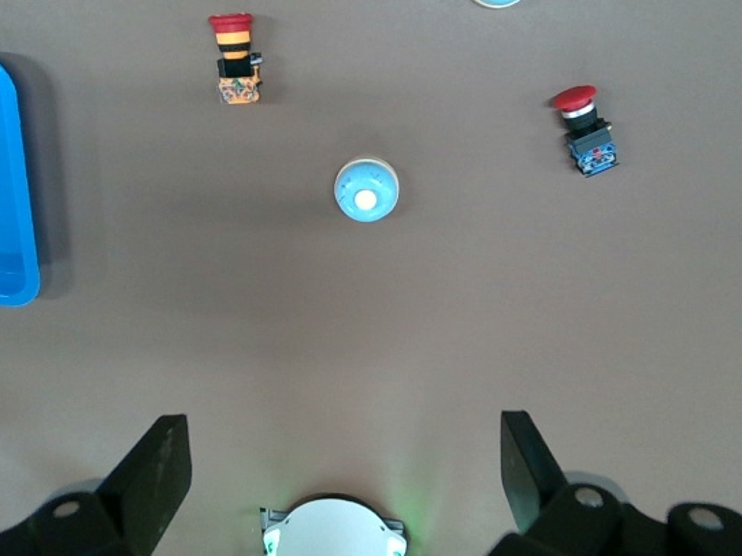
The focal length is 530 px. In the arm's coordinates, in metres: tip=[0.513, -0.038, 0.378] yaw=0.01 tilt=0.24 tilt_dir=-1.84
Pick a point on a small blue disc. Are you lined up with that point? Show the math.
Small blue disc: at (366, 186)
Spot straight below the gripper: (389, 159)
Error right in the image ≈ -0.020 m
Error up in the image ≈ -0.018 m
Image right, in the arm's axes = (cos(yaw), sin(yaw)) = (cos(0.01), sin(0.01)) = (1.000, 0.010)
Image up, in the arm's axes = (-sin(yaw), cos(yaw)) = (-0.010, 1.000)
Move = error right × image right + error up × image up = -0.020 × (1.000, 0.010) + (-0.018) × (-0.010, 1.000) = (-0.020, -0.018) m
Goal = tip + move = (0.513, -0.038) + (-0.020, -0.018) = (0.493, -0.056) m
Length of the move = √((-0.020)² + (-0.018)²) = 0.027 m
Lined up (within 0.02 m)? 0.027 ≥ 0.02, so no
